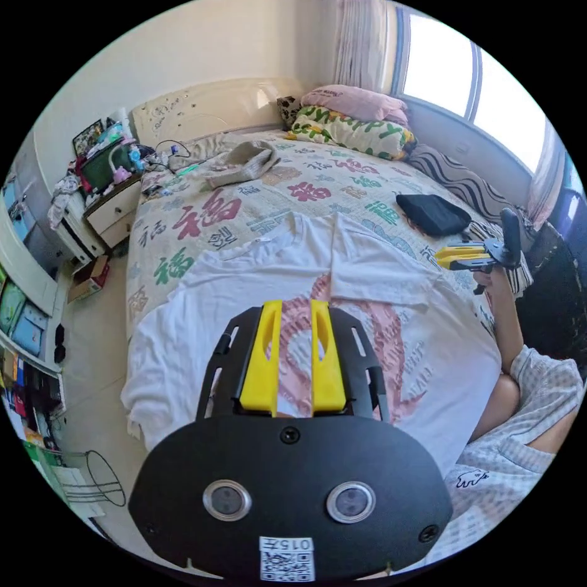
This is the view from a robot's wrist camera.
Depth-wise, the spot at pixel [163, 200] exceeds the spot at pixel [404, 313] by 25 cm.
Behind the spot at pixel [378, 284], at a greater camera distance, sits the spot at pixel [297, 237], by 6 cm.
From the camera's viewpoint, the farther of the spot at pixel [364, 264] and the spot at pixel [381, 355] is the spot at pixel [364, 264].
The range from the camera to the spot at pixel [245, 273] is 34 cm.
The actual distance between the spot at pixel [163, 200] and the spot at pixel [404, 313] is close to 91 cm.
